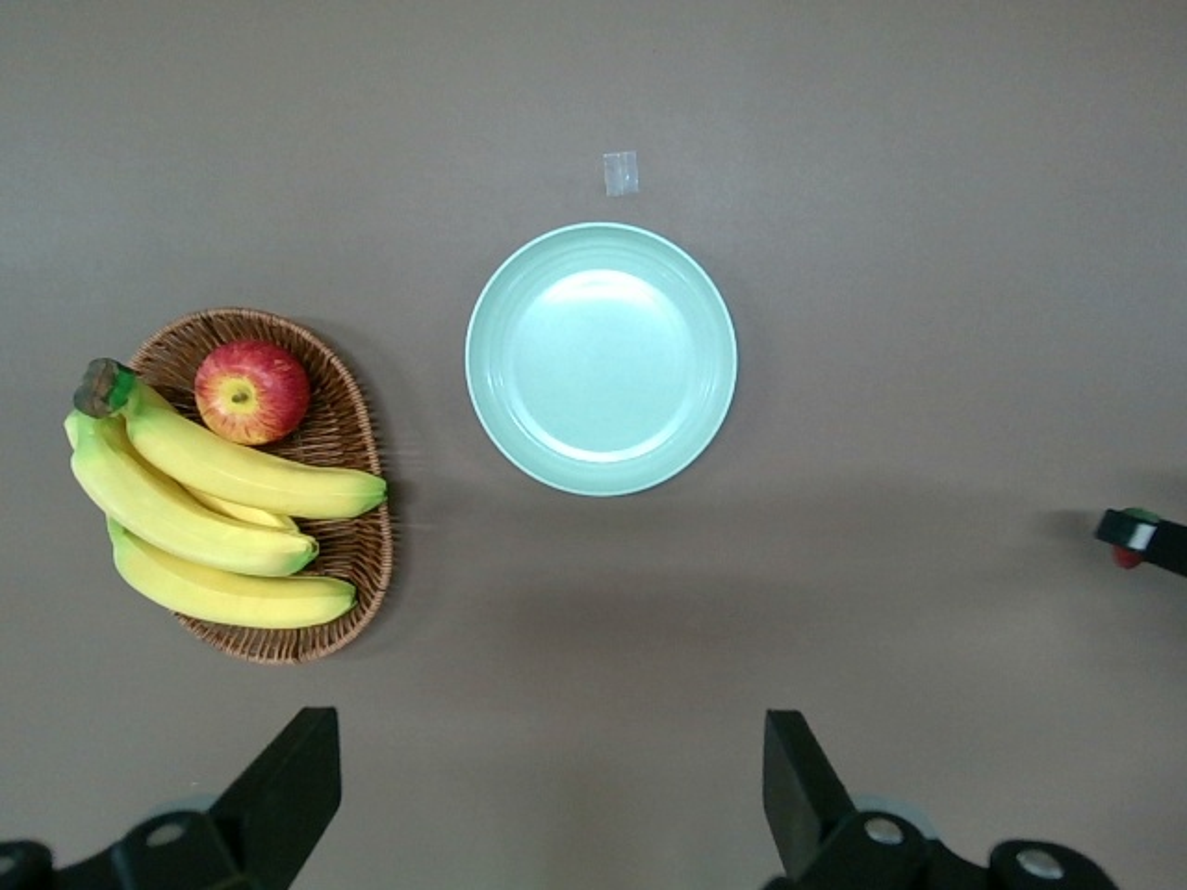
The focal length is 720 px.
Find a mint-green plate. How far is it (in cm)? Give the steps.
Position in the image: (599, 342)
Edges: (600, 223), (600, 494)
Span in pixels = 494 − 223 = 271 px
Physical span ≈ 19.7 cm
Distance from the camera = focal length × physical span ÷ span in pixels = 720 × 19.7 ÷ 271 = 52.3 cm
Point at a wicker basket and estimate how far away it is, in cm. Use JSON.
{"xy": [336, 436], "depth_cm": 56.2}
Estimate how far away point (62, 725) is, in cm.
63.0
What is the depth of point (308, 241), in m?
0.546
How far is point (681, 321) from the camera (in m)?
0.533
